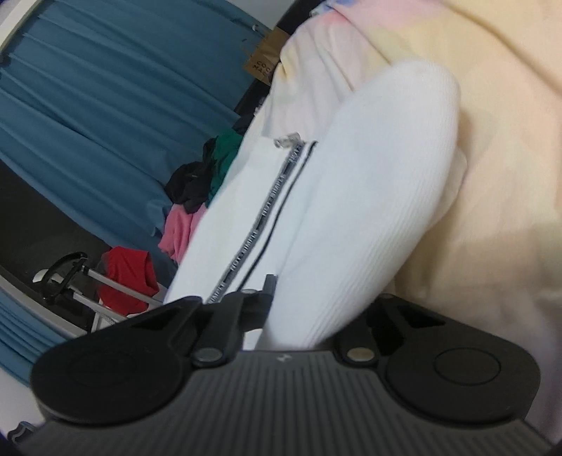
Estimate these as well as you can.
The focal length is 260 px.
The depth of the spot at pixel <215, 64> is 46.4 inches.
The estimated depth of the spot at pixel <208, 154> from the camera is 39.0 inches.
Looking through the camera, the spot at pixel <185, 234> is about 41.1 inches away.
In camera coordinates, the spot at pixel <80, 260> has a depth of 34.9 inches.
Of the spot at pixel <188, 43> and the spot at pixel <84, 307>, the one nearer the lens is the spot at pixel <188, 43>.
The depth of the spot at pixel <173, 36> is 41.2 inches.
